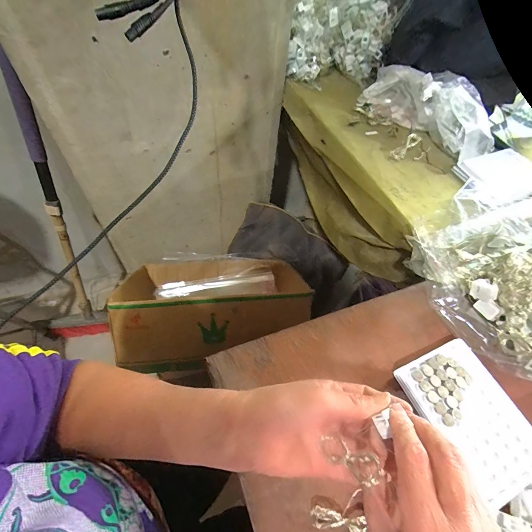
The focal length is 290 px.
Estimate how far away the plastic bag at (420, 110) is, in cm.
51.6
